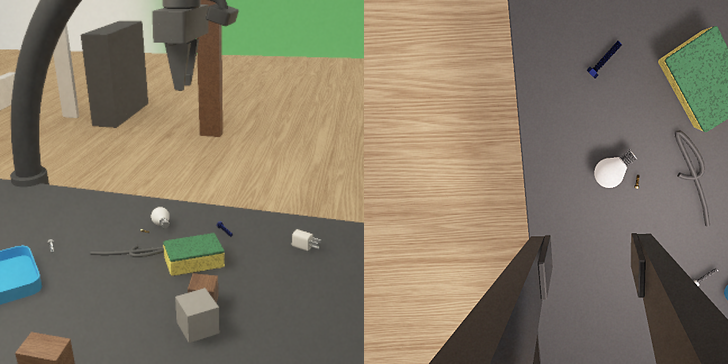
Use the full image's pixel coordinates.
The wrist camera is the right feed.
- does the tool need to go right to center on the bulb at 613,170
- yes
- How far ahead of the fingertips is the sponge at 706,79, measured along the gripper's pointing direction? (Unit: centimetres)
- 25.0 centimetres
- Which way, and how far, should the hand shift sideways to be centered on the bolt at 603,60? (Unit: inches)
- right 0.7 inches
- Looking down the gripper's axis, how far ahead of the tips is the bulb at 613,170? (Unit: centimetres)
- 24.8 centimetres
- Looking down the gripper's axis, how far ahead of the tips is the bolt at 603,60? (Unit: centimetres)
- 27.2 centimetres
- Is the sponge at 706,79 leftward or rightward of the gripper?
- right
